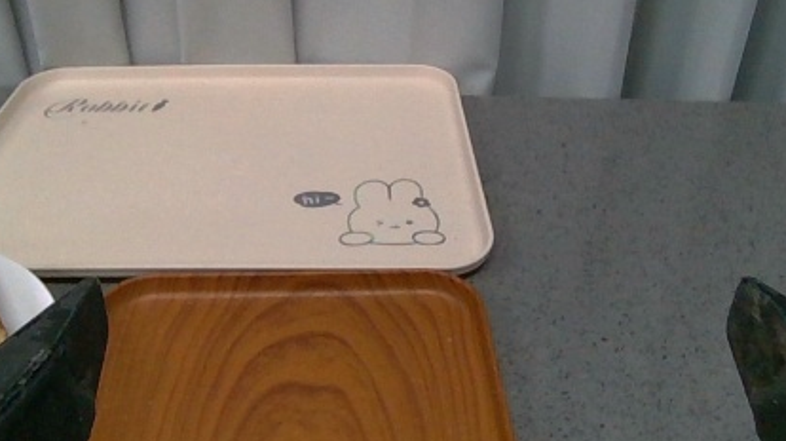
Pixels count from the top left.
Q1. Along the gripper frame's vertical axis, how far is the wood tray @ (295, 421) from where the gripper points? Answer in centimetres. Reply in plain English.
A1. Move 24.1 cm down.

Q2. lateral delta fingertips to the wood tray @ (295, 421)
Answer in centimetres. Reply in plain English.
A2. 3.1 cm left, approximately.

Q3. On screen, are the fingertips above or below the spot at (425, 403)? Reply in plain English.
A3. The fingertips appear above the spot at (425, 403) in the frame.

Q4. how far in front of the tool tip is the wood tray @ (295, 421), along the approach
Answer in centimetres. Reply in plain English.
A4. 17.2 cm ahead.

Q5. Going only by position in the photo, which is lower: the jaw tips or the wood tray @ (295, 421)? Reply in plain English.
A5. The wood tray @ (295, 421) is lower in the photo.

